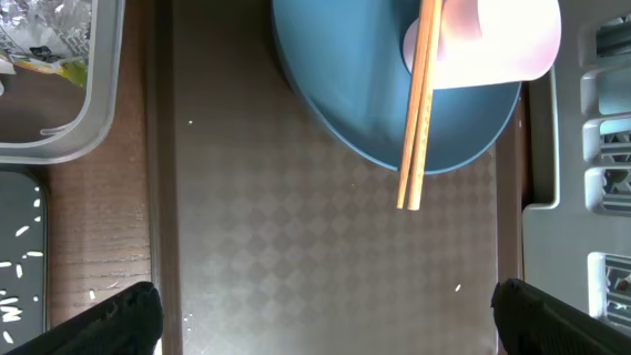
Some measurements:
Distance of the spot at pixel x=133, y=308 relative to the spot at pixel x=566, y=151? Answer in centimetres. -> 34.2
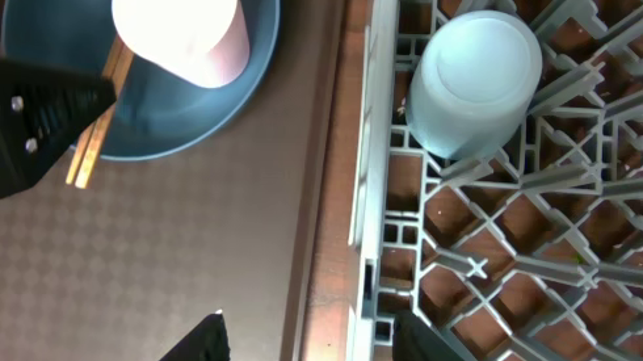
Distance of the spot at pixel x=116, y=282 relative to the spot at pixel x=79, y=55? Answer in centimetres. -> 18.4
